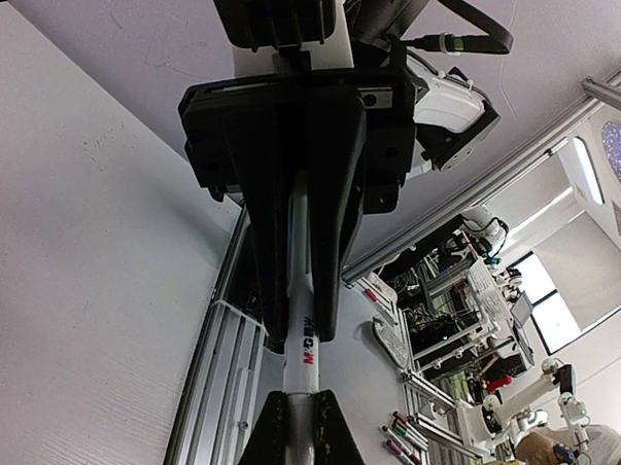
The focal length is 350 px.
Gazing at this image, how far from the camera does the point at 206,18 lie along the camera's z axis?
0.517m

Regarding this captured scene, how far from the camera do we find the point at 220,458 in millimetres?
340

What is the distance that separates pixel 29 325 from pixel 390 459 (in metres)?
0.624

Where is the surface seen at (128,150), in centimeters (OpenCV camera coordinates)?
(-30.9, -13.8, 52.8)

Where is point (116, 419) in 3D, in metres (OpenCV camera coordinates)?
(-0.199, 0.195, 0.290)

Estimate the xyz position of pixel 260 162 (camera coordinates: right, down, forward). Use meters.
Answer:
(-0.016, -0.023, 0.112)

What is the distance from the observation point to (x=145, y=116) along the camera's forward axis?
1.979 ft

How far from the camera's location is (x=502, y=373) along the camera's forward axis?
3.221m

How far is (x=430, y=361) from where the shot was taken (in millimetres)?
1951

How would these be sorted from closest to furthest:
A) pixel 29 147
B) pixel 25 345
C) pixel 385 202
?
pixel 385 202, pixel 25 345, pixel 29 147

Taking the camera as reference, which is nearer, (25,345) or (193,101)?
(193,101)

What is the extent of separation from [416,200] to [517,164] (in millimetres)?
234

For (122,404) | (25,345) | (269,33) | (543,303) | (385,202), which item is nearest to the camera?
(269,33)

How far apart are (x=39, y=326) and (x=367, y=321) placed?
682 mm

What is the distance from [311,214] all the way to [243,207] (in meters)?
0.608

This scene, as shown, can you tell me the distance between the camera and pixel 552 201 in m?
4.557

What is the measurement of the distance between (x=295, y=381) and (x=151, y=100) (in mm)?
658

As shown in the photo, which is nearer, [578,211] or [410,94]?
[410,94]

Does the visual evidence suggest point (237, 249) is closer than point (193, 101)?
No

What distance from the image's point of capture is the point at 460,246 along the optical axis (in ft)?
9.181

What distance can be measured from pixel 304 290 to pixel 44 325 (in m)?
0.333

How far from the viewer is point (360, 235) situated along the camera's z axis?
0.772 meters

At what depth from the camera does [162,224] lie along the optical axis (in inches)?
19.90
